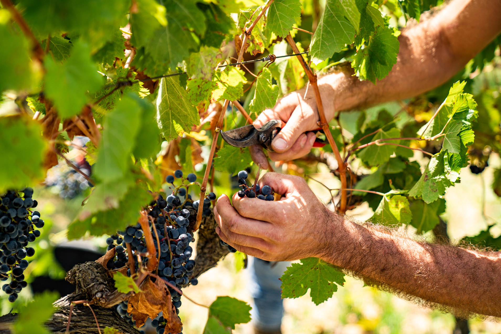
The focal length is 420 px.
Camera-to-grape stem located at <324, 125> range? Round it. 0.65 meters from the camera.
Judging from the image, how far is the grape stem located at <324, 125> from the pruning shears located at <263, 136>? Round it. Estimated: 0.10 meters.
